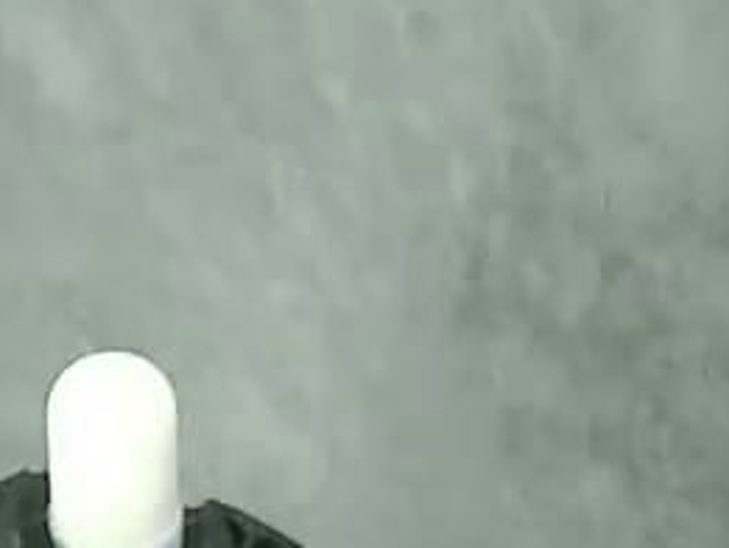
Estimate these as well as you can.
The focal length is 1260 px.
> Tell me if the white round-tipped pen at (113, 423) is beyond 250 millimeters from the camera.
no
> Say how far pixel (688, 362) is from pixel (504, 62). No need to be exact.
84 millimeters
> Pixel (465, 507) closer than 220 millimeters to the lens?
no
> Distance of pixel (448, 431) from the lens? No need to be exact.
296 millimeters
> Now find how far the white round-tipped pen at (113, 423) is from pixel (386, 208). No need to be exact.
179 millimeters
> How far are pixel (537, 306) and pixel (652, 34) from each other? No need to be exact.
68 millimeters
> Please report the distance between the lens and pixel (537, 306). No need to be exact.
301 millimeters
